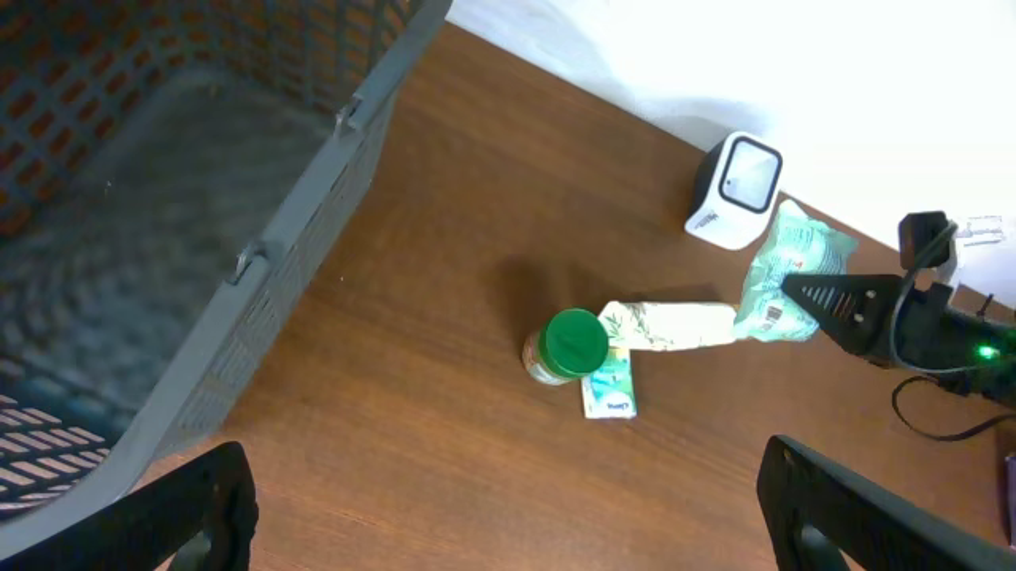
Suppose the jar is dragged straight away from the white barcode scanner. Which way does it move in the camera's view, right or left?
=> left
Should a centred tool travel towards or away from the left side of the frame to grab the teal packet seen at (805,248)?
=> away from
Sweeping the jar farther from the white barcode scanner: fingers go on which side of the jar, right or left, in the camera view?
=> right
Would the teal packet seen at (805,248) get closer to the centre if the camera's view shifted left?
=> no
